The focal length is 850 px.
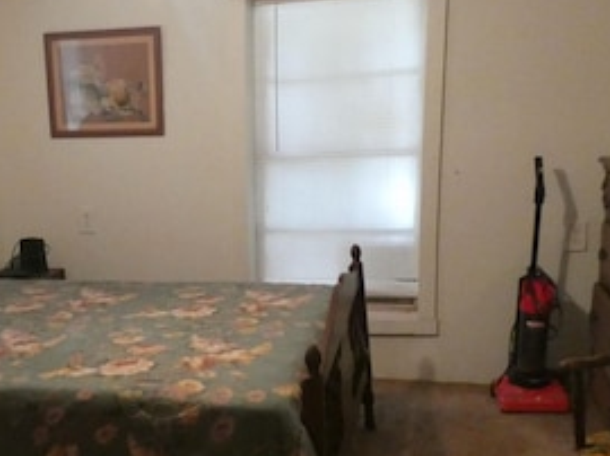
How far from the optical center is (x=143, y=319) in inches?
124

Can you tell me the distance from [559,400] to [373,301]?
105 cm

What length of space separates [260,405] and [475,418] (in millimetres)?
2039

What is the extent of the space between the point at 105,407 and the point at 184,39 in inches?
104

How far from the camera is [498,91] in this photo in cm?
434

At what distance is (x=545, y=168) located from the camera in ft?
14.2

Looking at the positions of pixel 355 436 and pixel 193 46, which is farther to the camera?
pixel 193 46

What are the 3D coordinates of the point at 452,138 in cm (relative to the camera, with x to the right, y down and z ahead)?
(69, -41, 440)

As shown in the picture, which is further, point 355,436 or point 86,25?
point 86,25

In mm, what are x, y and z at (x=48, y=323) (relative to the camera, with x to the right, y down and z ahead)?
(-961, 356, 3082)

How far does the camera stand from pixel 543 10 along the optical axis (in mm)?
4260

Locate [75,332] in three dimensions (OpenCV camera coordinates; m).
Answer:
(-0.82, 0.37, 2.96)

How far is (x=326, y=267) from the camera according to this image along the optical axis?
4.75 metres

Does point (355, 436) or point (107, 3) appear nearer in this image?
point (355, 436)

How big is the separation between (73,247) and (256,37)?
4.97 ft

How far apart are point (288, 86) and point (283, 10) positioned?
0.38 metres

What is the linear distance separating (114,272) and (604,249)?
2461mm

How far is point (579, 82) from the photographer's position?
4.29 metres

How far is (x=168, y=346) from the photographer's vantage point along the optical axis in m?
2.77

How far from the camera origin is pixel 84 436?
230 centimetres

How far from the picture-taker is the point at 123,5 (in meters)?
4.50
